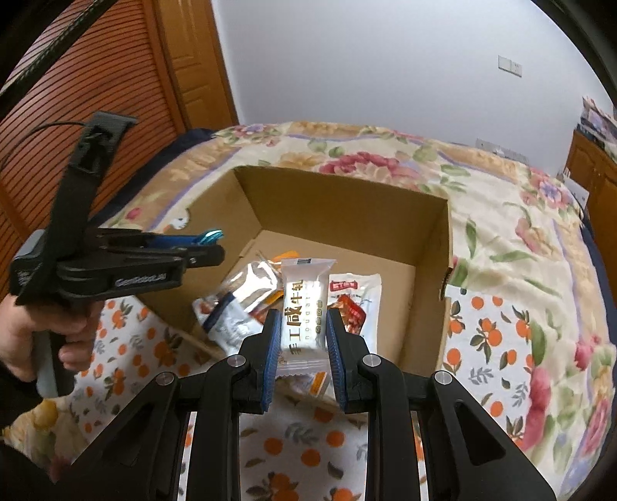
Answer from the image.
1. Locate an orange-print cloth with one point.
(497, 339)
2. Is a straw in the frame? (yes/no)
No.
